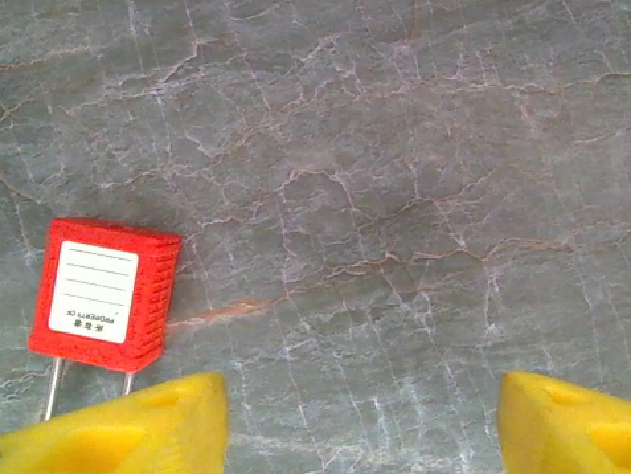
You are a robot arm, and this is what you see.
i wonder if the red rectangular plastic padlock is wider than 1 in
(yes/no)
Yes
